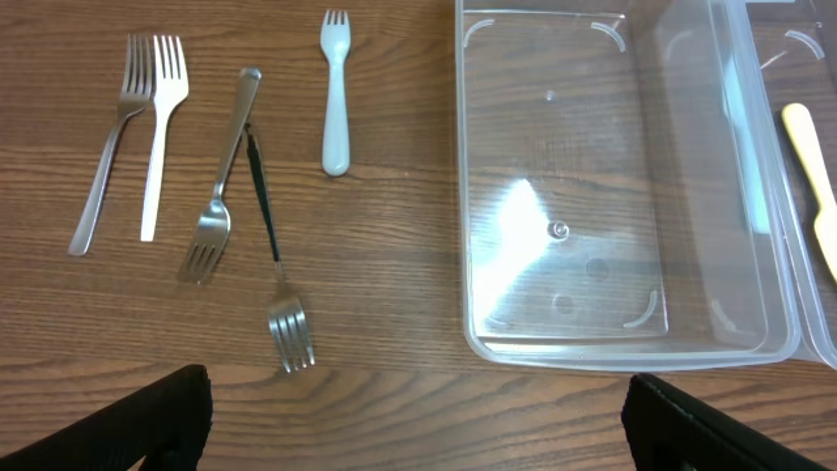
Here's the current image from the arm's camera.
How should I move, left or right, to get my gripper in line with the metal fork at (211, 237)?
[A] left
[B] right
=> A
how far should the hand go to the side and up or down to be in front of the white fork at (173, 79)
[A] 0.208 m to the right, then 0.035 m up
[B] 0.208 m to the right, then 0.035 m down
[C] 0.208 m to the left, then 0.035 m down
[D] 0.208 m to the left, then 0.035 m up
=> D
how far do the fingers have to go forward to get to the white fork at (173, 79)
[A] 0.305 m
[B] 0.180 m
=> A
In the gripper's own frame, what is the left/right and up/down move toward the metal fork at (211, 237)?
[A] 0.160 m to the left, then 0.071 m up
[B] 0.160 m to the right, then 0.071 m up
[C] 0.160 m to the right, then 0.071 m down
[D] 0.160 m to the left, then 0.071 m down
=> D
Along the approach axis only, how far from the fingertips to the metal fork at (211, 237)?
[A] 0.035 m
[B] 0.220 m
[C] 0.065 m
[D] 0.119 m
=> B
